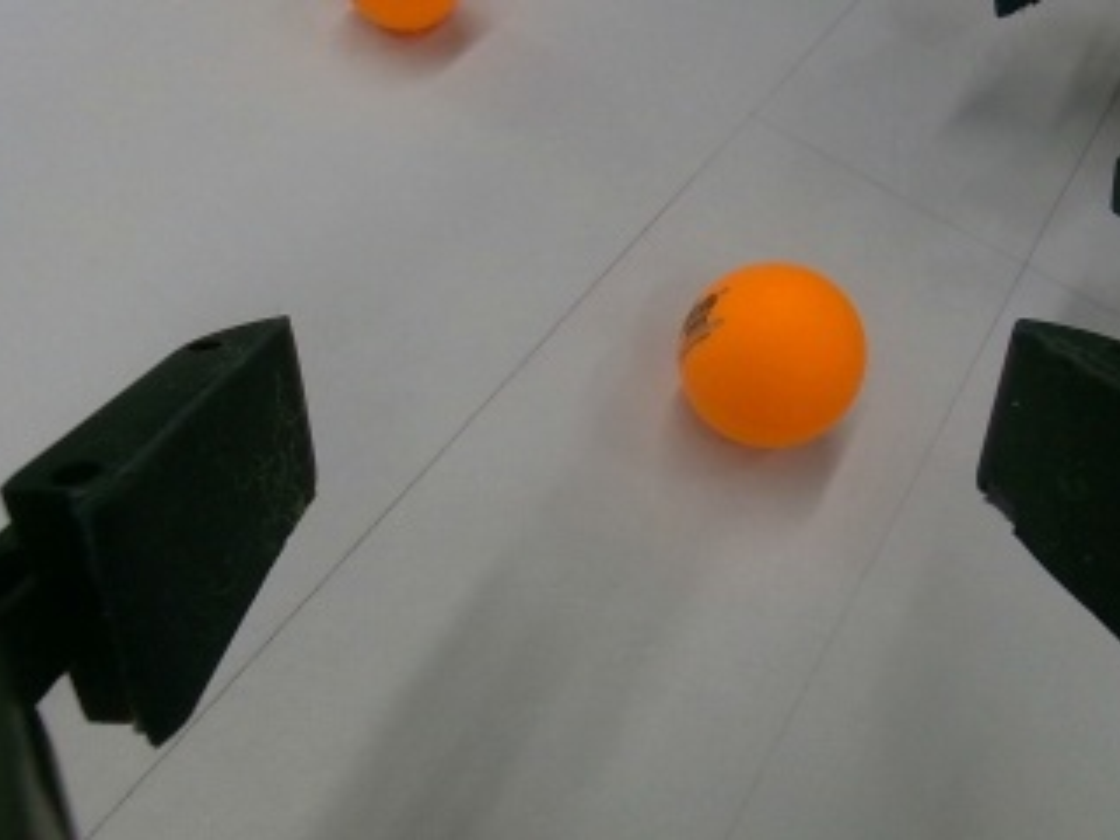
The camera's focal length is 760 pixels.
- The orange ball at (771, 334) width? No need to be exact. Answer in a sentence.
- I'd put it at 4cm.
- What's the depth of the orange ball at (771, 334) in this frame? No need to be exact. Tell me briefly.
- Approximately 15cm.
